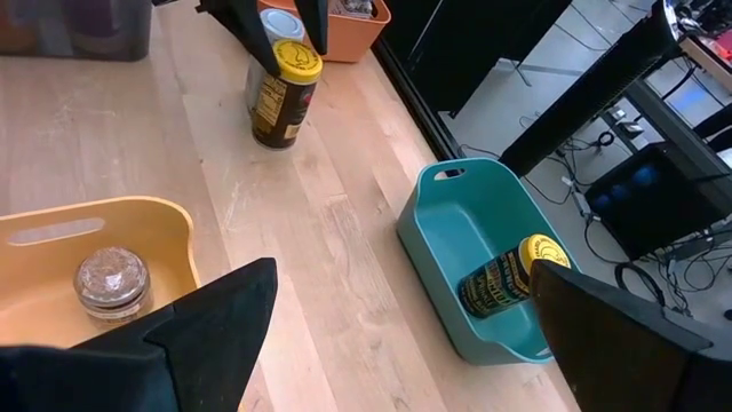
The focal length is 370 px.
(1) The teal bin at <458, 229>, left of the hand or right of it? Tell me briefly.
Solution: right
(2) The teal bin at <458, 229> is how far from the camera? Tell me briefly.
Solution: That's 0.449 m.
